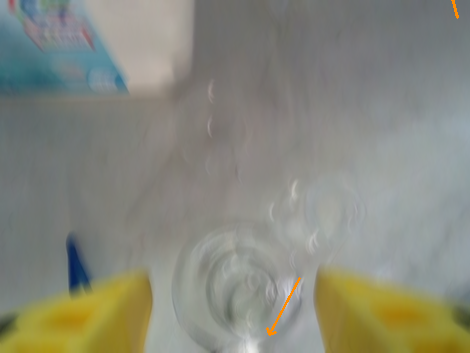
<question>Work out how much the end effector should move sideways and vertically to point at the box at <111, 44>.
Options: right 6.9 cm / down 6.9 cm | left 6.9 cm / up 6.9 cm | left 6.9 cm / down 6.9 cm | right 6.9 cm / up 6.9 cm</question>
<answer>left 6.9 cm / up 6.9 cm</answer>
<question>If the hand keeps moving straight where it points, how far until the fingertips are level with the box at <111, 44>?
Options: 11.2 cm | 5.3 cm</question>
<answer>11.2 cm</answer>
